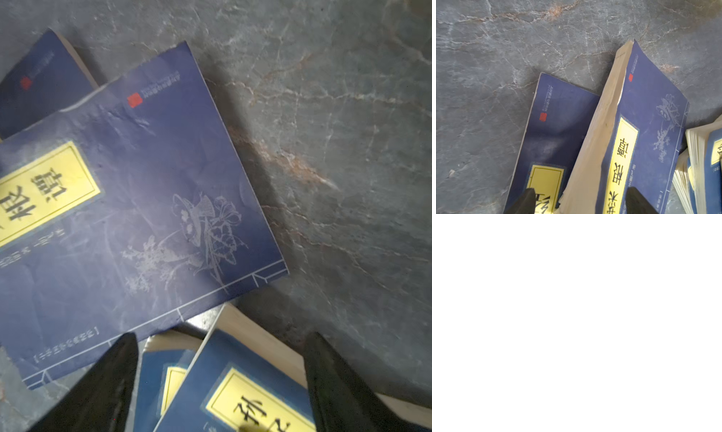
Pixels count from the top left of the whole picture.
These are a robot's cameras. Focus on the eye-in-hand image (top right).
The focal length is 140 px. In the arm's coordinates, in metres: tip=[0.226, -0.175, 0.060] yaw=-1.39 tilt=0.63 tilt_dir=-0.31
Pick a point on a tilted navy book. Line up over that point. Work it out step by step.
Tilted navy book: at (650, 126)
Where the gripper would land: (568, 185)
Error right in the image ≈ 0.096 m
Error up in the image ≈ 0.048 m
Image right, in the arm's axes = (cos(yaw), sin(yaw)) = (cos(-1.39), sin(-1.39)) = (0.180, -0.984)
Image up, in the arm's axes = (-sin(yaw), cos(yaw)) = (0.984, 0.180)
Move = error right × image right + error up × image up = 0.096 × (0.180, -0.984) + 0.048 × (0.984, 0.180) = (0.065, -0.086) m
Goal = tip + move = (0.226, -0.175) + (0.065, -0.086) = (0.291, -0.261) m
Distance to move = √(0.065² + (-0.086)²) = 0.108 m
Already lined up (within 0.02 m)? 0.108 ≥ 0.02, so no
